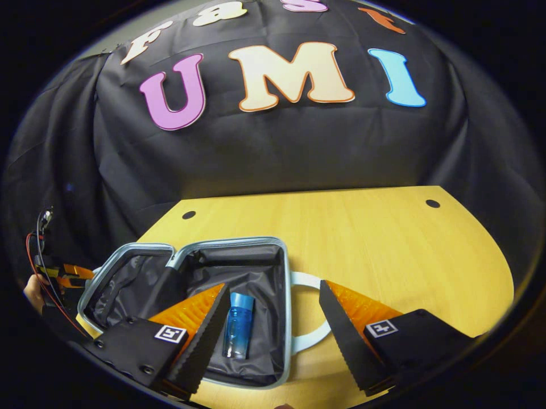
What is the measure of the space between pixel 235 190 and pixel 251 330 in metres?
0.553

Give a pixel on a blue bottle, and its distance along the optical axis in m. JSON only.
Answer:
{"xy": [238, 326], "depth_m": 0.223}

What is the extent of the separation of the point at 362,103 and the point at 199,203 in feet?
2.479

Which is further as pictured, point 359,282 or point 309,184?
point 309,184

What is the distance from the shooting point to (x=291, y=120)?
0.538m

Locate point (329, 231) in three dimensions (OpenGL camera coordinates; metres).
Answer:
(0.148, -0.080, -0.458)

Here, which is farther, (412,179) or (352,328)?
(412,179)

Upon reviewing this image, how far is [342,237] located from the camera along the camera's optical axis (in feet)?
1.404

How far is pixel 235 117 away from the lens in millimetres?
530

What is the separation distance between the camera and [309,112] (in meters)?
0.521

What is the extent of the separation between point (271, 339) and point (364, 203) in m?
0.524

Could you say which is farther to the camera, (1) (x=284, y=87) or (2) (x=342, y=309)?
(1) (x=284, y=87)

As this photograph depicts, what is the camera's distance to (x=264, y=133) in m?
0.559

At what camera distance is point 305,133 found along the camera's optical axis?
0.560 meters

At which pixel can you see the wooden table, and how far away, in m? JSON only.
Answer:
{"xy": [392, 244], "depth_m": 0.371}

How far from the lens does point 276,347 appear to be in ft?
0.637

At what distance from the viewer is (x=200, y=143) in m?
0.582

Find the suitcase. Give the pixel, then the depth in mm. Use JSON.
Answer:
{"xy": [227, 243], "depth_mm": 356}

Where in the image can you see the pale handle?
[313,336]

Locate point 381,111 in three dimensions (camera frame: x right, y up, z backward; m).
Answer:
(0.387, 0.384, -0.485)

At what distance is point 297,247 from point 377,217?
27.0cm
